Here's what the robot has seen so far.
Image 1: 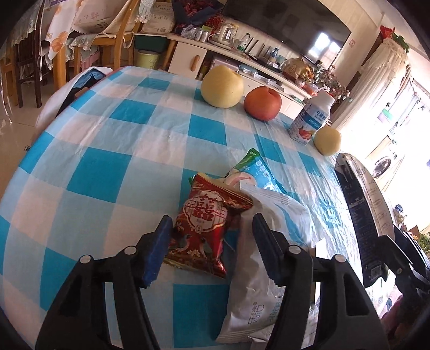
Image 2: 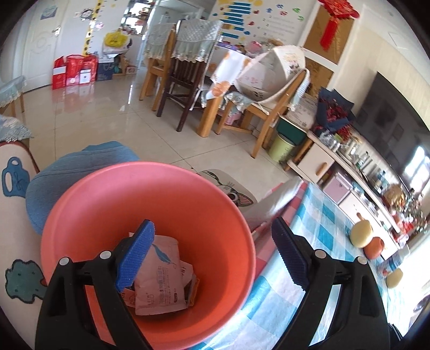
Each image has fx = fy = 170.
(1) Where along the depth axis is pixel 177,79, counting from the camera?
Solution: ~45.7 inches
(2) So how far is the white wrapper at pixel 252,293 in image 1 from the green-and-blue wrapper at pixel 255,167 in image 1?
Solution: ~4.9 inches
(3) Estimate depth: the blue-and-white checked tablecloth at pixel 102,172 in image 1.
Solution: ~5.2 inches
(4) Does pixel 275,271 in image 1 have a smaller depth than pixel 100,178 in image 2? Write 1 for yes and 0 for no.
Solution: 1
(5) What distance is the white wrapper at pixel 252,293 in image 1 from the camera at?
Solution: ~3.7 inches
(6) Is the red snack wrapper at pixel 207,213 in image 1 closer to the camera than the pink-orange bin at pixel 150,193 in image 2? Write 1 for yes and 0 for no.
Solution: 1
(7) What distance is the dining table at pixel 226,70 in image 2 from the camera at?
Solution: ~39.5 inches
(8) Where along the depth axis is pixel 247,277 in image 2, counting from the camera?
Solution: ~5.3 inches
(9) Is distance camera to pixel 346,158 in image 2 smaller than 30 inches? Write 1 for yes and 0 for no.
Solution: 0
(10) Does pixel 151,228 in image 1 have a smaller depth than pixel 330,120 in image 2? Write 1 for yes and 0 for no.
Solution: 1
